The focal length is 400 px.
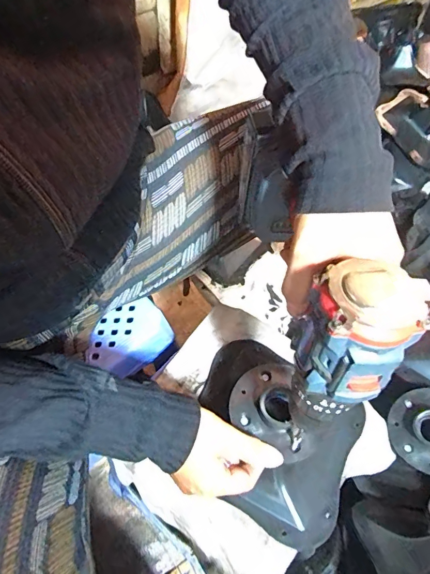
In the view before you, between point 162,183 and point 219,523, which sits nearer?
point 219,523

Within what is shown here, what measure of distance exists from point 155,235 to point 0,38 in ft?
1.04

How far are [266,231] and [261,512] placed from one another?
0.28 metres

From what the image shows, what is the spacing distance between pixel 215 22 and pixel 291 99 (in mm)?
723

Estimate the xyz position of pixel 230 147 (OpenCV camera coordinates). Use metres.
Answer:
(0.019, -0.164, 0.476)

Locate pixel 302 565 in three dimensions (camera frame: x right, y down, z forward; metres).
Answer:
(0.105, 0.336, 0.486)

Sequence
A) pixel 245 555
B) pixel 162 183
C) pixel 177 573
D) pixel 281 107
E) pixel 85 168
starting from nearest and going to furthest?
1. pixel 85 168
2. pixel 281 107
3. pixel 245 555
4. pixel 162 183
5. pixel 177 573

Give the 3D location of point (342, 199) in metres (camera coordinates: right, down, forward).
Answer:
(0.077, -0.052, 0.242)

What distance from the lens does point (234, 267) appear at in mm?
922

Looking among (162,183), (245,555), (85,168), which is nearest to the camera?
(85,168)

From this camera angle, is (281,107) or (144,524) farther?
(144,524)

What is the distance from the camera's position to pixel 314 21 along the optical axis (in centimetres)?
26.2

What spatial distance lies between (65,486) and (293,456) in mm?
200

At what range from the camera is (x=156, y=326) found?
0.54 metres

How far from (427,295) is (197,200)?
31.3cm

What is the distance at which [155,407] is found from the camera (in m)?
0.33

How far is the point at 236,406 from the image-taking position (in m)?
0.40

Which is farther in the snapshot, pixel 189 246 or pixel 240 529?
pixel 189 246

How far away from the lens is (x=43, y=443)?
0.30 meters

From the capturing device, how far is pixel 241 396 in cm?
40.6

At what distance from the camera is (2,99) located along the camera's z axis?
166 mm

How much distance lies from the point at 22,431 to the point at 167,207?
28.4cm

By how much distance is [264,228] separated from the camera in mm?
360
